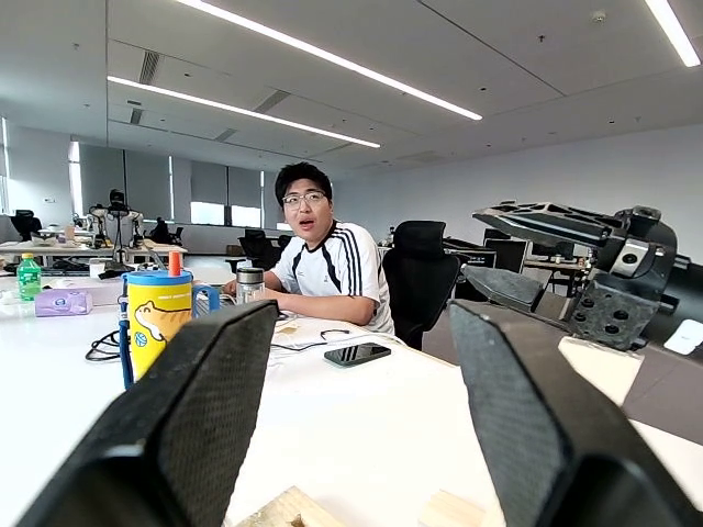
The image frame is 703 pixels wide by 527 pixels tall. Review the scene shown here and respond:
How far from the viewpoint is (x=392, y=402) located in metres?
0.519

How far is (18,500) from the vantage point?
0.306 metres

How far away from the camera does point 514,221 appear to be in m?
0.207

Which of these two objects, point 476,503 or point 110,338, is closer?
point 476,503

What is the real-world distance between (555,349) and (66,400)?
2.118ft

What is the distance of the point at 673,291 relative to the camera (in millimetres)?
187

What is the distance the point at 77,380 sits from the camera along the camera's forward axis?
0.541 metres

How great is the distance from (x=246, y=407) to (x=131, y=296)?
18.57 inches

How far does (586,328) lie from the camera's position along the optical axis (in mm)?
204

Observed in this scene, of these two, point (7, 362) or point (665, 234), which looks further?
point (7, 362)

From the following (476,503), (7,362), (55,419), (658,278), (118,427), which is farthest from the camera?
(7,362)

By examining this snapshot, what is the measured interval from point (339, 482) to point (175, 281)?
0.339m

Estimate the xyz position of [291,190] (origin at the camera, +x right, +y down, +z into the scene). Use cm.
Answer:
(-21.5, -31.3, 106.9)

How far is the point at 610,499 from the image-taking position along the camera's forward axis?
4.7 centimetres

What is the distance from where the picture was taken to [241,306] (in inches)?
3.40

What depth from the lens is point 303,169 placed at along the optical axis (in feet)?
3.529

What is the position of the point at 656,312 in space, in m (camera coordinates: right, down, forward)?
(0.173, 0.014, 0.192)

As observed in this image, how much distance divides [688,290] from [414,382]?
450 millimetres

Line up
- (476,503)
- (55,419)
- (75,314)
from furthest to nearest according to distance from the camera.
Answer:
(75,314) → (55,419) → (476,503)

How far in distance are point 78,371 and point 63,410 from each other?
134 millimetres

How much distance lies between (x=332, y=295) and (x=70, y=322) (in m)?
0.665

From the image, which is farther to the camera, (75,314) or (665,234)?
(75,314)

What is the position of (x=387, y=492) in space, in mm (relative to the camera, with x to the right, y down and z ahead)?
(30, 212, 345)
